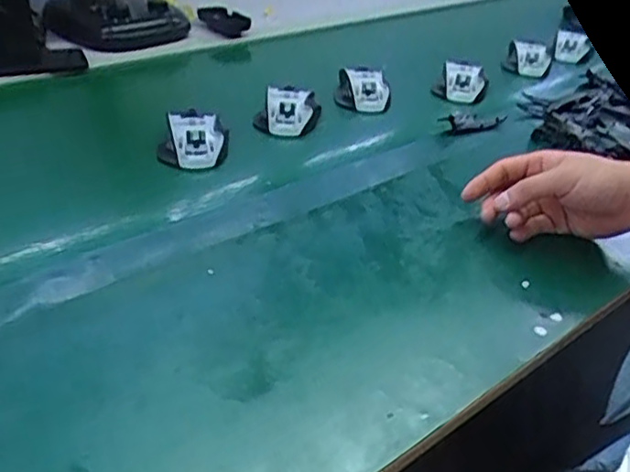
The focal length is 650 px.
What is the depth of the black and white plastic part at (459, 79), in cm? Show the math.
Edge pixels: (441, 73), (486, 89)
Real size ~ 6.4 cm
Size in pixels = sqrt((486 - 441)**2 + (89 - 73)**2) = 48 px
Distance from the camera = focal length * real size / size in pixels = 650 * 6.4 / 48 = 86.7 cm
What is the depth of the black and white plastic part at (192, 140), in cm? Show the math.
Edge pixels: (156, 150), (227, 150)
Real size ~ 7.6 cm
Size in pixels = 227 - 156 = 71 px
Distance from the camera = focal length * real size / size in pixels = 650 * 7.6 / 71 = 69.6 cm
